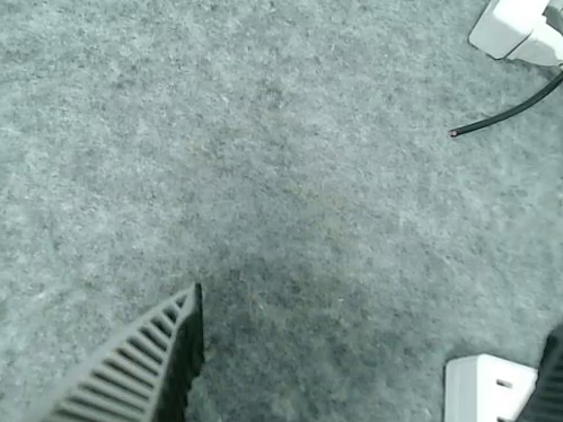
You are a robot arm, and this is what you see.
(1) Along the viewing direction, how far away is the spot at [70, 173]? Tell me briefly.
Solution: Estimated at 17.2 cm.
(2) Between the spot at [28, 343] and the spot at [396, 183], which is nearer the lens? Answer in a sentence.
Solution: The closer one is the spot at [28, 343].
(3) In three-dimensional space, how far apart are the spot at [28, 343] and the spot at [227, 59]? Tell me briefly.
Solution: Straight line: 13.5 cm.
